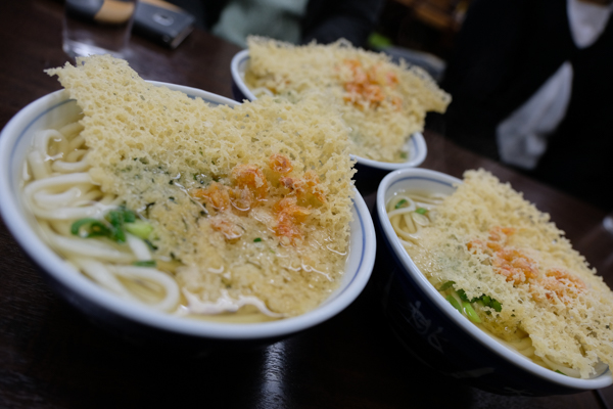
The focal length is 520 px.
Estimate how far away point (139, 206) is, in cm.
25.9
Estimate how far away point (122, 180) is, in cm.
26.1
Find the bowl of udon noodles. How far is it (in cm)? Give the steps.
Location: (365, 157)
Endpoints: (230, 67), (422, 162)
Size in the image = sqrt((422 - 230)^2 + (162 - 67)^2) = 214 px
Actual size ≈ 17.0 cm
Distance = focal length * actual size / size in the image = 520 * 17.0 / 214 = 41.3 cm
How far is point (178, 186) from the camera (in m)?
0.28
